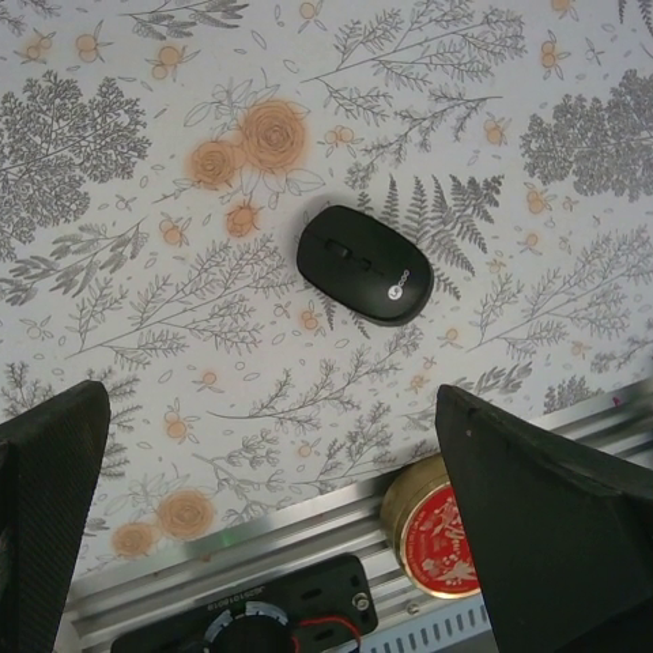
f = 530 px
Width of the black mouse at column 357, row 259 greater than 3 inches?
No

